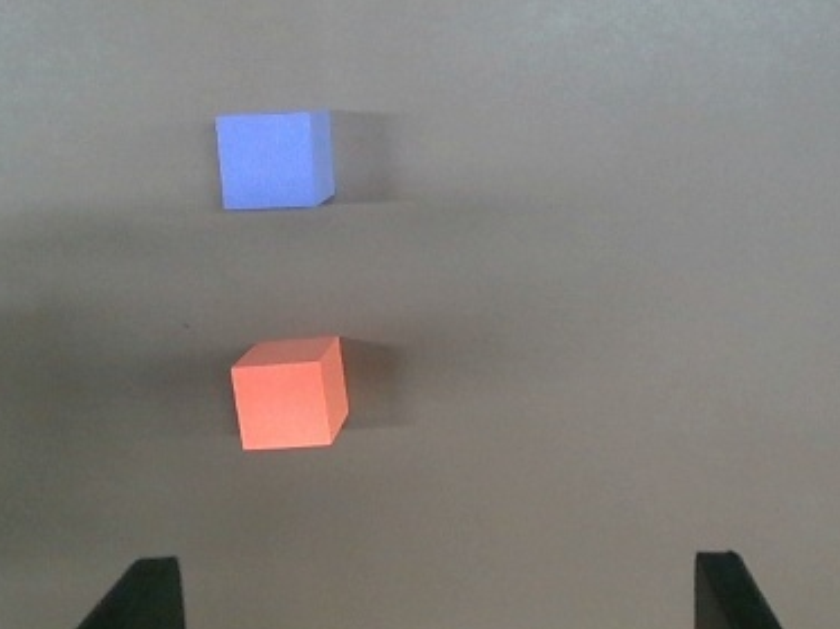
**In a selfie-style mirrored version of this photo, is the blue block at 275,153 on the right side?**
yes

**If the image were rotated by four quarter turns, would the orange block at 290,383 sit on the right or left?**
left

**Suppose the image is mirrored top-to-bottom; is the blue block at 275,153 then positioned higher in it than the orange block at 290,383?**
no

